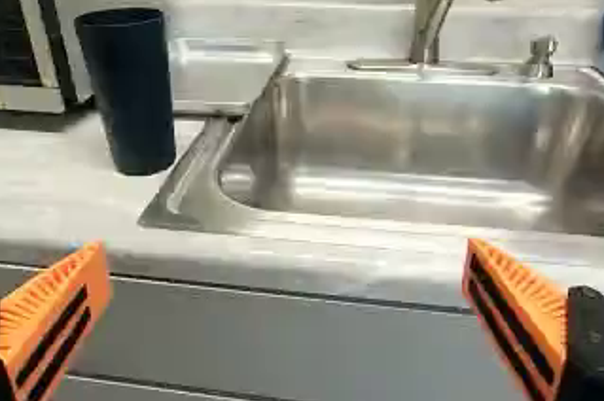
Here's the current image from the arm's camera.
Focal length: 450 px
1. Would lifting the black cup straight up in the picture leave it on the left side of the image?
Yes.
2. With pixel columns counted from the left edge, is the black cup's column minus the centre column negative or positive?
Negative.
